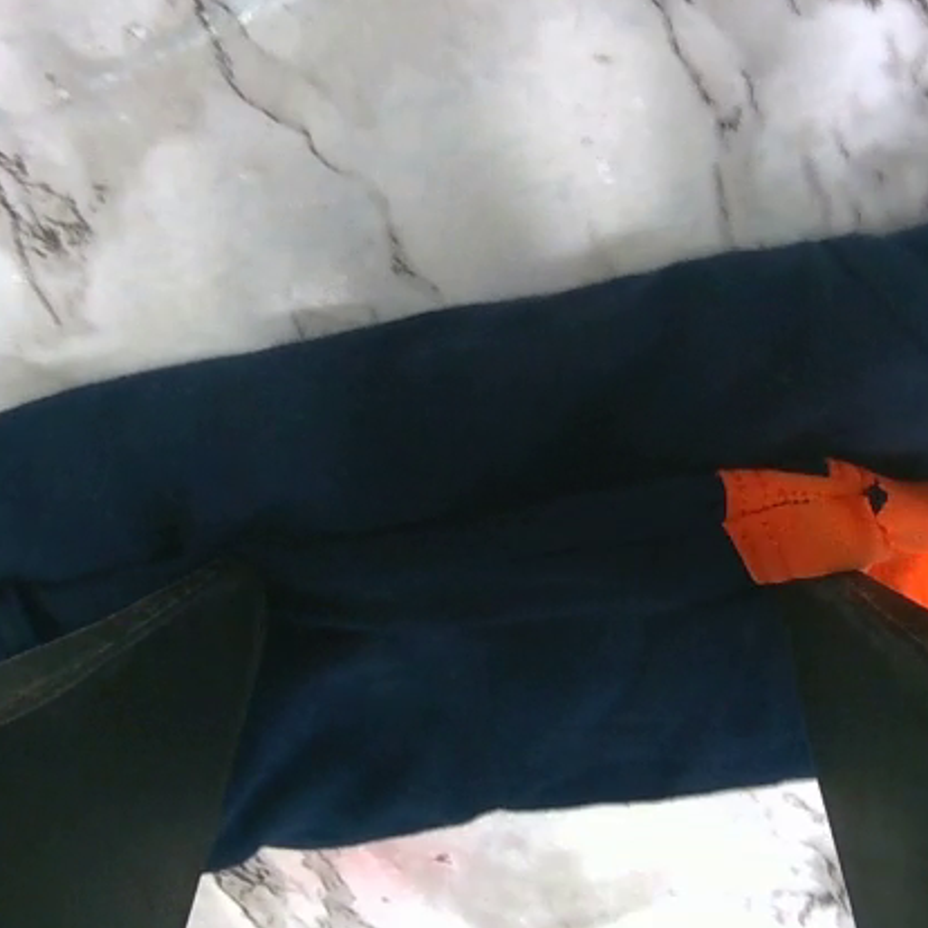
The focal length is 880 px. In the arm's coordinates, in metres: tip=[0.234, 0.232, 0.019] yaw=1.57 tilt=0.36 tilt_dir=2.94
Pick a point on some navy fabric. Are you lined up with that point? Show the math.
Navy fabric: at (438, 478)
Where the gripper would land: (514, 566)
Offset right in the picture ~ -0.011 m
Offset up in the picture ~ 0.022 m
Picture right, in the arm's axes = (cos(yaw), sin(yaw)) = (cos(1.57), sin(1.57)) = (0.001, 1.000)
Picture up, in the arm's axes = (-sin(yaw), cos(yaw)) = (-1.000, 0.001)
Move = offset right * picture right + offset up * picture up = -0.011 * (0.001, 1.000) + 0.022 * (-1.000, 0.001) = (-0.022, -0.011) m
Target = tip + move = (0.234, 0.232) + (-0.022, -0.011) = (0.212, 0.221) m
Distance to move = sqrt((-0.022)**2 + (-0.011)**2) = 0.025 m
Lined up (within 0.02 m)? 0.025 >= 0.02, so no
